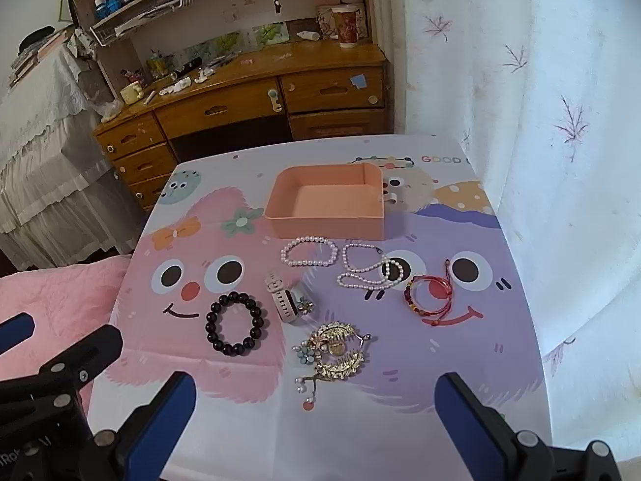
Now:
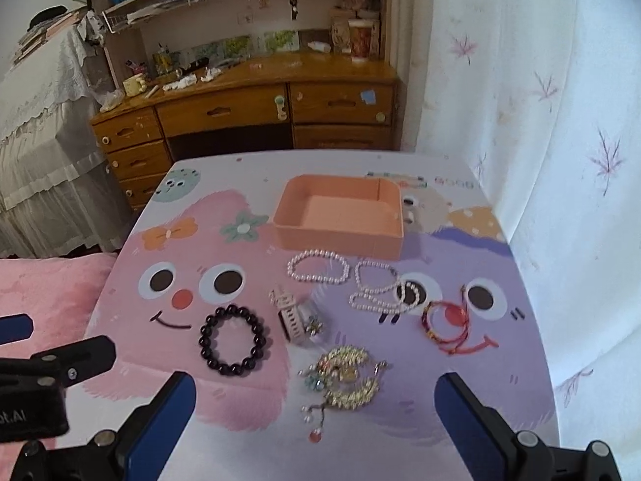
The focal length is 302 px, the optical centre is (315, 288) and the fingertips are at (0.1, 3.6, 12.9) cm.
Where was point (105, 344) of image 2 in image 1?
[111, 336]
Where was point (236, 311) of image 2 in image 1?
[237, 297]
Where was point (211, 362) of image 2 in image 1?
[217, 344]
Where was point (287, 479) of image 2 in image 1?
[286, 444]
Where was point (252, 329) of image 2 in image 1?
[250, 312]
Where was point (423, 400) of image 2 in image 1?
[408, 371]
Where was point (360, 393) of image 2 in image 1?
[347, 364]
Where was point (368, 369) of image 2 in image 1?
[355, 342]
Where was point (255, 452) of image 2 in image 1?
[257, 421]
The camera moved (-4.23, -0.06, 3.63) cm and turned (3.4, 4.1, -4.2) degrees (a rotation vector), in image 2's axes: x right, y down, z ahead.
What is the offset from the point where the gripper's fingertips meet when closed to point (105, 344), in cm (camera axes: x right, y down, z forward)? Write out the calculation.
Same point in image 1: (111, 336)
Lens distortion: too large to triangulate
Depth ~ 12.8 cm
Right of the camera ~ -11.0 cm
Down from the camera ~ 2.9 cm
From the fingertips = (right, down, depth) - fingertips = (-11.0, 2.9, 12.8) - (0.1, 3.6, 12.9) = (-11.1, -0.7, -0.1) cm
Between the fingers? no
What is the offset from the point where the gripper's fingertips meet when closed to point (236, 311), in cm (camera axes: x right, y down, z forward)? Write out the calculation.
Same point in image 1: (237, 297)
Lens distortion: small
Corrected for the turn = (237, 297) rotated by (-3.4, -4.1, 4.2) degrees = (212, 309)
Parallax in x = 212 - 236 = -24 px
Pixels from centre = 212 - 315 = -103 px
Depth = (focal length * move right - pixels from centre * move ahead) / parallax = (302 * (-4.23) - (-103) * 3.63) / (-24) = (-1277.46 - (-373.89)) / (-24) = -903.57 / (-24) = 37.6 cm
Right of the camera ~ -10.0 cm
Down from the camera ~ 2.9 cm
From the fingertips = (right, down, depth) - fingertips = (-10.0, 2.9, 37.6) - (0.1, 3.6, 12.9) = (-10.1, -0.7, 24.7) cm
Between the fingers? no
